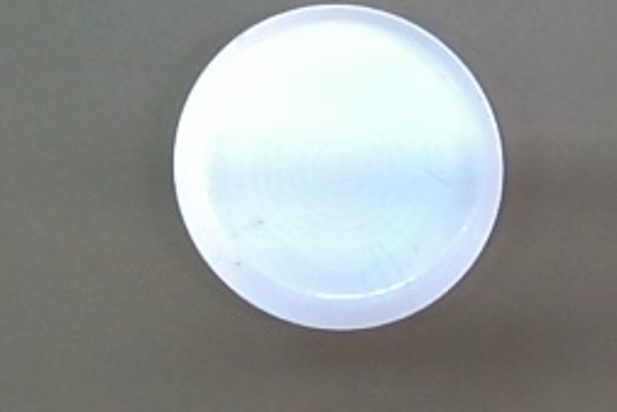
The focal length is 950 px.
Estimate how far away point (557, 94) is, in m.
0.541
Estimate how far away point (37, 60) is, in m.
0.533
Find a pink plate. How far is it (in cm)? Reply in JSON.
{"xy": [336, 167], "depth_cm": 54.4}
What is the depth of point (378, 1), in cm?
52.7
